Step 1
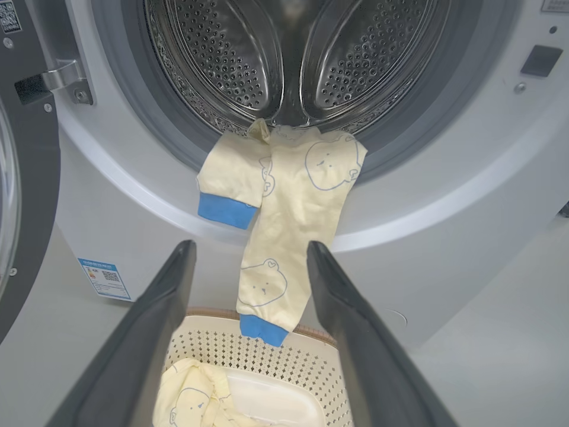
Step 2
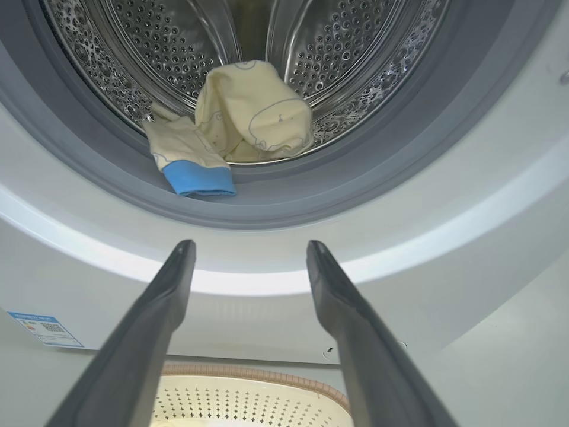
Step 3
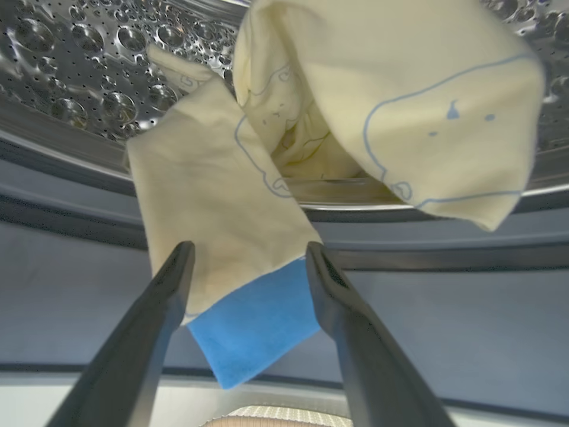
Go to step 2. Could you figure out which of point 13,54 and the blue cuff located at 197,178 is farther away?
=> The blue cuff located at 197,178
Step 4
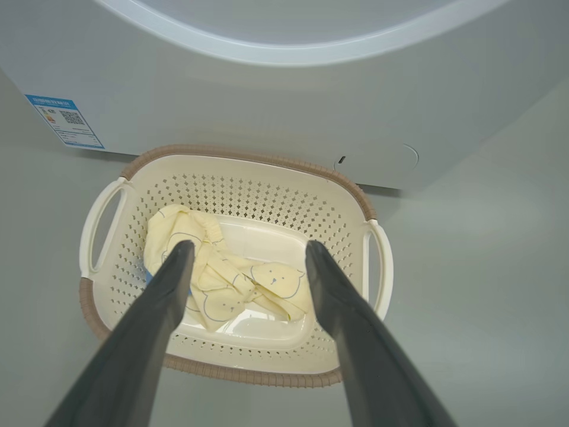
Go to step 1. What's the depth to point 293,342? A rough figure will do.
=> Approx. 16 inches
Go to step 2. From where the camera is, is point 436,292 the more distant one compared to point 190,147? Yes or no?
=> Yes
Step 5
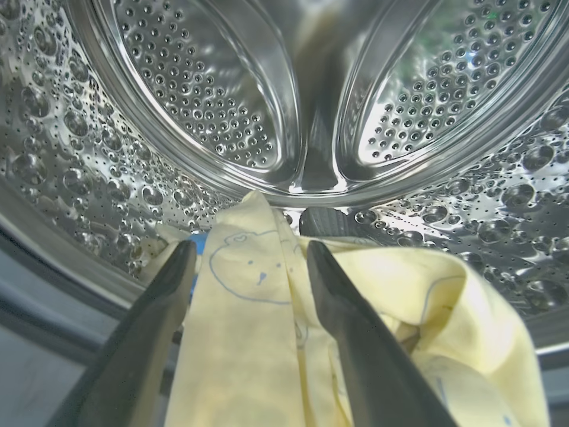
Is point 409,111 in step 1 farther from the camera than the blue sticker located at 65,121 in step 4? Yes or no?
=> No
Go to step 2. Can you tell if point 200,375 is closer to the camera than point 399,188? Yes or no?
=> No
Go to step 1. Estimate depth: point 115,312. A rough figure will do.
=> Approx. 19 inches
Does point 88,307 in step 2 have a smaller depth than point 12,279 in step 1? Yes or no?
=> No
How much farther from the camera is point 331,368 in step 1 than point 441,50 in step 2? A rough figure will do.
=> 8 inches
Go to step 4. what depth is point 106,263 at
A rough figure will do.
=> Approx. 11 inches
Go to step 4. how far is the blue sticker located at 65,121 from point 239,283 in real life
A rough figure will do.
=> Approx. 12 inches
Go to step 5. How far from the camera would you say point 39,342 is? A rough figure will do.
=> Approx. 4 inches
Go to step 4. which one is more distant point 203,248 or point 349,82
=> Point 203,248
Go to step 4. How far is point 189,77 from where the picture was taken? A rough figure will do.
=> Approx. 11 inches
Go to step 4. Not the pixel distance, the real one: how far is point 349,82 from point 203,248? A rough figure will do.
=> Approx. 10 inches
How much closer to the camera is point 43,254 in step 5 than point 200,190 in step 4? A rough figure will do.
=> 11 inches
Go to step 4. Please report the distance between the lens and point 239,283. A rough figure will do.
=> Approx. 15 inches
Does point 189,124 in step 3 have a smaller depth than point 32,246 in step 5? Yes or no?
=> No
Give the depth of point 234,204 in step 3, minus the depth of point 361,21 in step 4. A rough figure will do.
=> -5 inches
